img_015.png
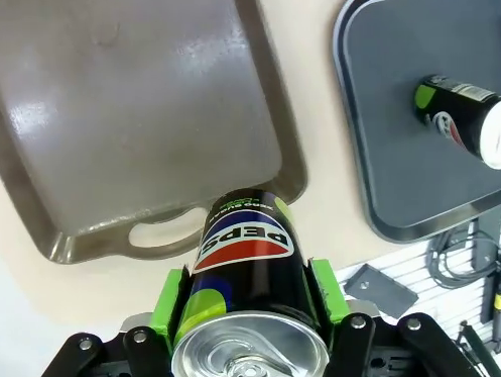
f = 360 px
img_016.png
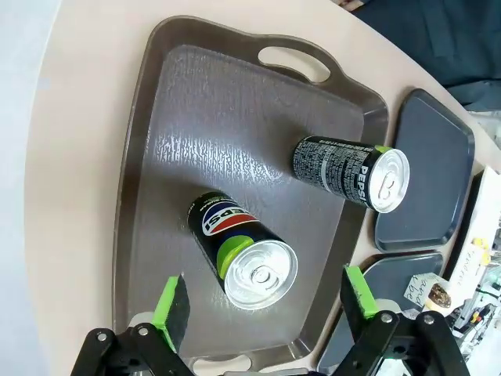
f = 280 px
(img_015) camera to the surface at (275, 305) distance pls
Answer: 10 cm
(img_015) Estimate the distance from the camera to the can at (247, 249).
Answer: 13 cm
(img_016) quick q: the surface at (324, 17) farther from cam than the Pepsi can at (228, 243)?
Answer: yes
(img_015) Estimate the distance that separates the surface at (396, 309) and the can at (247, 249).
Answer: 59 cm
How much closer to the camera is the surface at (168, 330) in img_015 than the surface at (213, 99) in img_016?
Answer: 14 cm
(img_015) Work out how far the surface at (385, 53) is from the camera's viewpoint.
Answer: 30 cm
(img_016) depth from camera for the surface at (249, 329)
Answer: 35 cm
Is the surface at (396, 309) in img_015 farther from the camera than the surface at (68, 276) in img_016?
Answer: yes
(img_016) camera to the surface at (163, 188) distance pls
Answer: 25 cm
